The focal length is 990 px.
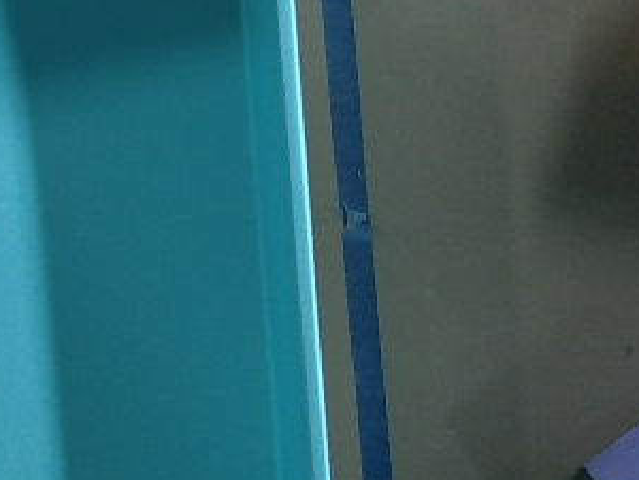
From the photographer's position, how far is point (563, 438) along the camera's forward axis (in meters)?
0.352

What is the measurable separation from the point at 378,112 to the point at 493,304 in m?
0.076

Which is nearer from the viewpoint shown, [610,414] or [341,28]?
[341,28]

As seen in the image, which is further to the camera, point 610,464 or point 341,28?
point 610,464

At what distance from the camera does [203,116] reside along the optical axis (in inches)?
12.78

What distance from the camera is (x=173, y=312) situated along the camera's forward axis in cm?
33.4

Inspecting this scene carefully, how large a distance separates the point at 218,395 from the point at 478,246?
0.332 ft

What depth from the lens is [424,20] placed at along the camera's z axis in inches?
12.85

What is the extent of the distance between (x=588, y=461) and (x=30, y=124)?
22.1 centimetres

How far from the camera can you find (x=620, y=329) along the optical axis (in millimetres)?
347

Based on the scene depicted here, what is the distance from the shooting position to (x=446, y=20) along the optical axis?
1.072ft

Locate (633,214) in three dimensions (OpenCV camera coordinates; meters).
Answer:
(0.105, -0.009, 0.342)

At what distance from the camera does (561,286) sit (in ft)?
1.127

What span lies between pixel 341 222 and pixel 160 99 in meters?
0.073

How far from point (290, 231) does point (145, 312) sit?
11.2 cm

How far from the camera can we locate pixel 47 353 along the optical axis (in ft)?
1.091

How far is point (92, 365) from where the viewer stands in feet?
1.098

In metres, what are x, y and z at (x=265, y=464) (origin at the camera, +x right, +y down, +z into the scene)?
(-0.019, 0.076, 0.345)

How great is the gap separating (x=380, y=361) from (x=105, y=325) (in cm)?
9.4

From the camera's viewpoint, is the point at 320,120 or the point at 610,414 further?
the point at 610,414

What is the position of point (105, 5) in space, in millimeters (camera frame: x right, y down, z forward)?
(-70, -77, 317)
